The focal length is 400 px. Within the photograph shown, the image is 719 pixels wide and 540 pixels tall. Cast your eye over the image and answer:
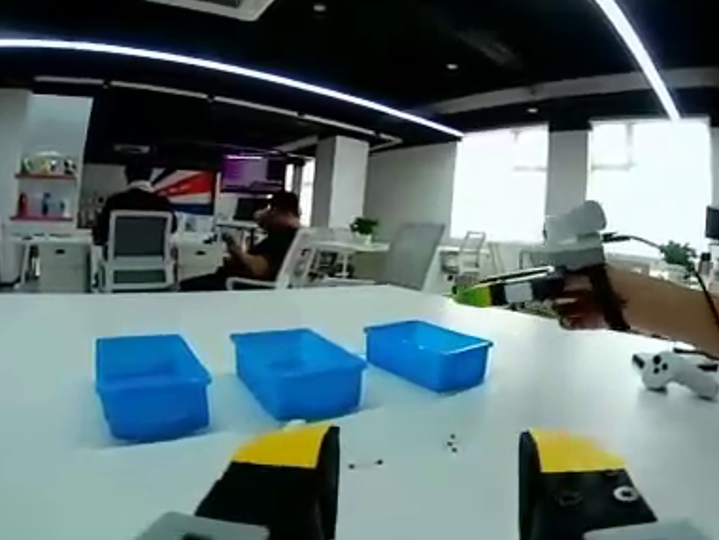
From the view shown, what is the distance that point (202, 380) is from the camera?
0.366m

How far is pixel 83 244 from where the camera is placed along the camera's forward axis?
248.9 centimetres

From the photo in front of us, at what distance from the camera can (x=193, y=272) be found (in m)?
2.927

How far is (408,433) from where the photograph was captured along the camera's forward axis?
39.3 centimetres

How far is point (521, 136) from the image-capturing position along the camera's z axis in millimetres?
4648

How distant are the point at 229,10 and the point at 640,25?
3134mm

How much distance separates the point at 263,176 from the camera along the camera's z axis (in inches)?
128.51

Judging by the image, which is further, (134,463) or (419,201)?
(419,201)

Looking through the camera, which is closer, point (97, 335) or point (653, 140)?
point (97, 335)

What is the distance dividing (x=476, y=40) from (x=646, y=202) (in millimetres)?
2636

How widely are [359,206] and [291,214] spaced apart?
3.467 m

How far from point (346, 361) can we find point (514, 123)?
500.9cm

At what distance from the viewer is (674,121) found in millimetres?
3235

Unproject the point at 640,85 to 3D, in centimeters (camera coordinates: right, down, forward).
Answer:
(272.7, -183.2, 292.2)

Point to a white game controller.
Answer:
(676,371)

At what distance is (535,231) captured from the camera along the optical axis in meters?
4.530

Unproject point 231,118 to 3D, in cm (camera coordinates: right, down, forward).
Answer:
(-190.0, -212.3, 524.0)

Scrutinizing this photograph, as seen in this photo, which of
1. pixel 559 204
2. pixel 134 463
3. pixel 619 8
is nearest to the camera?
pixel 134 463
